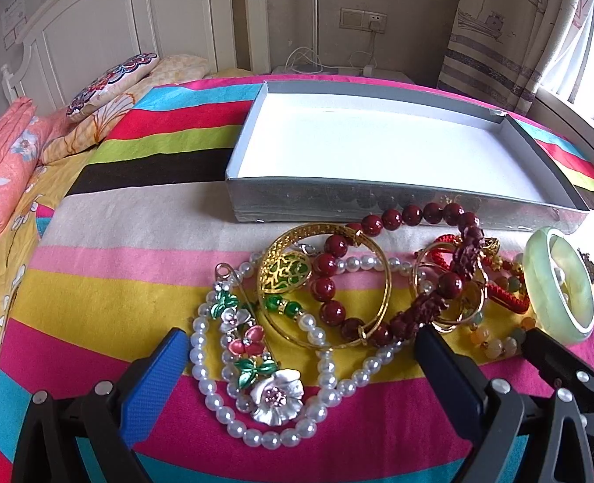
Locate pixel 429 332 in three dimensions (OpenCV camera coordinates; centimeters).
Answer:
(5.3, 3.6, 9.4)

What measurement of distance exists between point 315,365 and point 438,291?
59 mm

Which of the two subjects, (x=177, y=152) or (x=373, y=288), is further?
(x=177, y=152)

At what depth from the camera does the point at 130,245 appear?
0.150m

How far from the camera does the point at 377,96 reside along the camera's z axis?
24.3 cm

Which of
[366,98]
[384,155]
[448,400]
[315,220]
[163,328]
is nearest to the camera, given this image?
[448,400]

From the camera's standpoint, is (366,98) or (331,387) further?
(366,98)

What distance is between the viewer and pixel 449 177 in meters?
0.183

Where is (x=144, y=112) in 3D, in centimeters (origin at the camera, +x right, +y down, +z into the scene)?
(-19.5, -16.7, 27.7)

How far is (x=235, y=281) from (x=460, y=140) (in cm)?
25.1

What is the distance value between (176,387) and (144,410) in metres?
0.037

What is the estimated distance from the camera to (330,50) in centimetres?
83.2

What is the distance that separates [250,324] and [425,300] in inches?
2.83

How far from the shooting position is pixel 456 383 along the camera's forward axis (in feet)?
0.220

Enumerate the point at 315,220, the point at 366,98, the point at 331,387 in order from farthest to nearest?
the point at 366,98
the point at 315,220
the point at 331,387

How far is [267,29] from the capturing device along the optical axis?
2.439ft

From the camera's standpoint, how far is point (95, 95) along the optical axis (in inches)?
21.47

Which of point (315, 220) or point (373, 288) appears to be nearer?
point (373, 288)

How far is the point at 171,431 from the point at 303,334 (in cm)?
7.5

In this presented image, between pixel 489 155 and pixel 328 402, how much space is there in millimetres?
263

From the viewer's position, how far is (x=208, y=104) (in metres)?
0.284

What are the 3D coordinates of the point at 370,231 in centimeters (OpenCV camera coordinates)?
(3.8, -0.5, 13.5)

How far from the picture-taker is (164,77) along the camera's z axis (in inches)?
25.87
